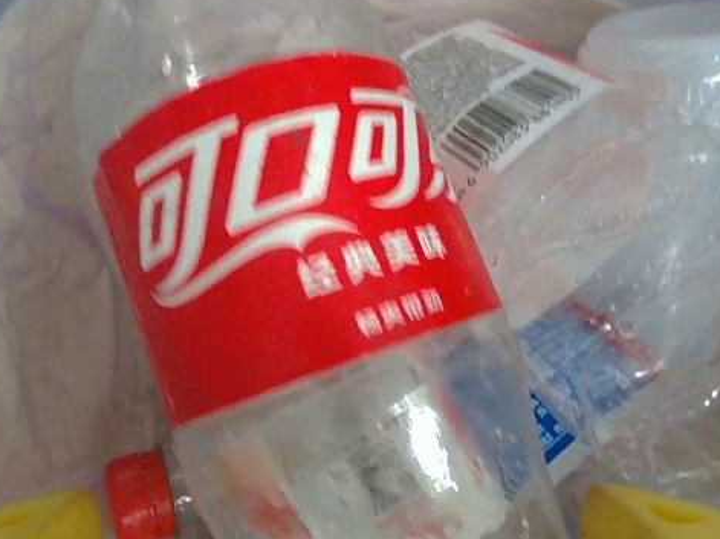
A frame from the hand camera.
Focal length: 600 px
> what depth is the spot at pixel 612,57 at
Approx. 16.2 centimetres
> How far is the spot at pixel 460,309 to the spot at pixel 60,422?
Approx. 15.8 centimetres
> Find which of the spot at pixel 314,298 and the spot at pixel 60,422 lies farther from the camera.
The spot at pixel 60,422
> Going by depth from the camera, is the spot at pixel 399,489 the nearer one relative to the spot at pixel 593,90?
Yep
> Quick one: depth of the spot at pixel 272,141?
Approx. 8.8 centimetres
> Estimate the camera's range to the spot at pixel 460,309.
Approx. 9.3 centimetres
